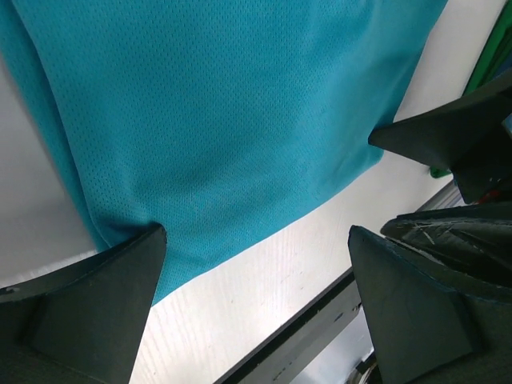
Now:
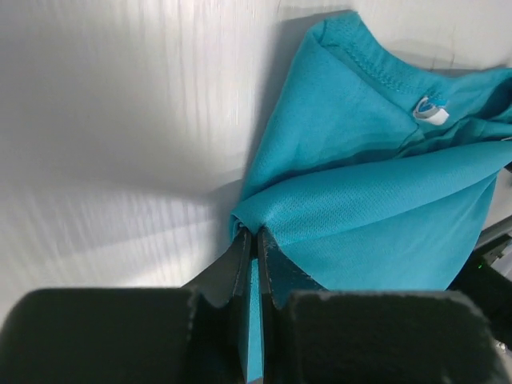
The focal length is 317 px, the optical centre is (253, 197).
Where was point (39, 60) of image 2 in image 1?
out of view
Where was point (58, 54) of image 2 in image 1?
out of view
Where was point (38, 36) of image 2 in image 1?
out of view
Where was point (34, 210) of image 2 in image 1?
out of view
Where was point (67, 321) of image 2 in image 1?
on the gripper
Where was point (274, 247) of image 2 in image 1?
on the gripper
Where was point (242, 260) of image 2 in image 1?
on the gripper
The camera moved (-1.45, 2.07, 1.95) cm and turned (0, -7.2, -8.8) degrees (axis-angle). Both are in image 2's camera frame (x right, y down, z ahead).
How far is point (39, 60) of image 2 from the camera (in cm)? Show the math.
In image 1: out of view, so can't triangulate
Depth by eye: about 8.5 cm
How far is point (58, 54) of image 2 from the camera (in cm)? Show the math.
In image 1: out of view, so can't triangulate
Depth by eye: about 8.6 cm
